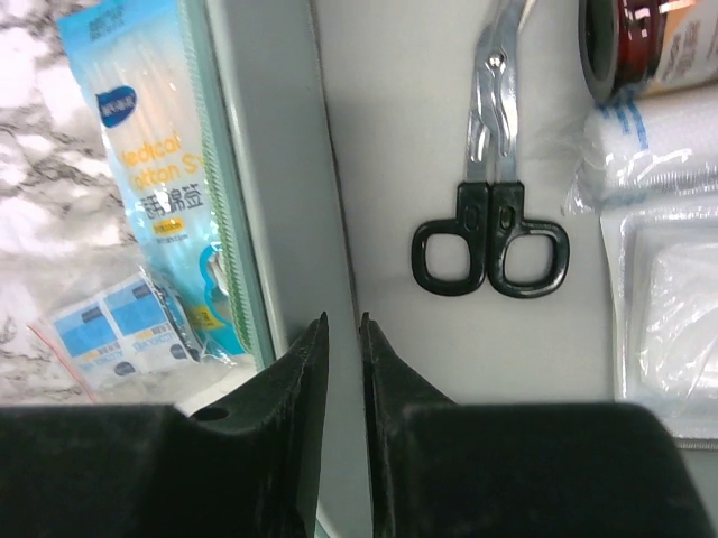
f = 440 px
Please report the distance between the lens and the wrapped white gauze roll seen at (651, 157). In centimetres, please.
13.4

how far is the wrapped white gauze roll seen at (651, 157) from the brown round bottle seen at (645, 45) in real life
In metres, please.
0.034

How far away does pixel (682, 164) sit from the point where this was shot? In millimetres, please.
135

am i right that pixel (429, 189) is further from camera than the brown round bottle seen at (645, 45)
yes

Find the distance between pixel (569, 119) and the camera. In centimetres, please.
16.2

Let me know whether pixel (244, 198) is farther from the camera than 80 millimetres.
yes

